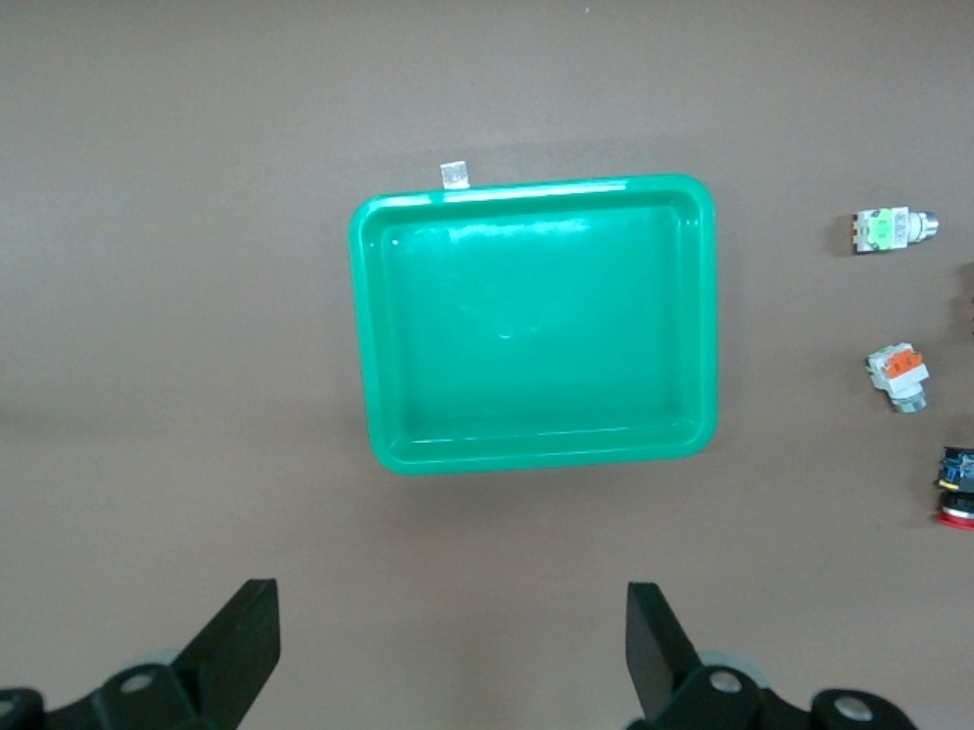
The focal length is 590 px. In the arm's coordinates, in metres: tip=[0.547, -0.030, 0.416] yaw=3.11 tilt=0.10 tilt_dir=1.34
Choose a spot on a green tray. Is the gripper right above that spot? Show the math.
Green tray: at (533, 321)
Going straight down, the gripper lands at: (490, 354)
Gap right in the image ≈ 0.042 m
Gap up in the image ≈ 0.031 m
Image right, in the arm's axes = (cos(yaw), sin(yaw)) = (cos(3.11), sin(3.11)) = (-1.000, 0.032)
Image up, in the arm's axes = (-sin(yaw), cos(yaw)) = (-0.032, -1.000)
Move = gap right × image right + gap up × image up = 0.042 × (-1.000, 0.032) + 0.031 × (-0.032, -1.000) = (-0.043, -0.030) m
Goal = tip + move = (0.547, -0.030) + (-0.043, -0.030) = (0.504, -0.060) m
Distance to move = √((-0.043)² + (-0.030)²) = 0.052 m
Lined up (within 0.02 m)? 0.052 ≥ 0.02, so no
